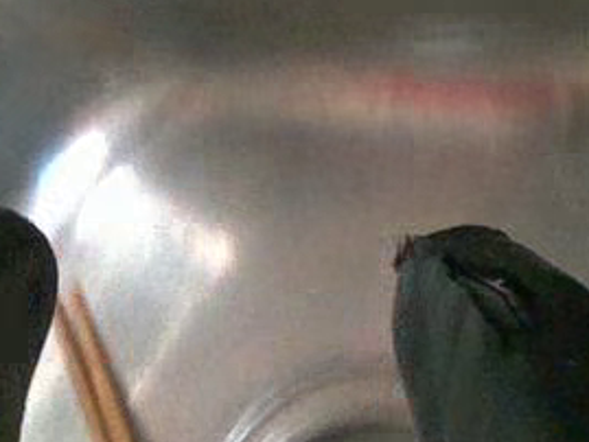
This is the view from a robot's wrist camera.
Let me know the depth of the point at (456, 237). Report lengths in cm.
9.6 centimeters
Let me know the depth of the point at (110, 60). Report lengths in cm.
35.5 centimeters
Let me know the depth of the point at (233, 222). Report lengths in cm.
33.7 centimeters
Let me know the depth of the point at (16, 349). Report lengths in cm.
8.1 centimeters
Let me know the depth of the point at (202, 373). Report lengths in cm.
31.4 centimeters
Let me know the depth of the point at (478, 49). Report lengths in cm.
29.5 centimeters
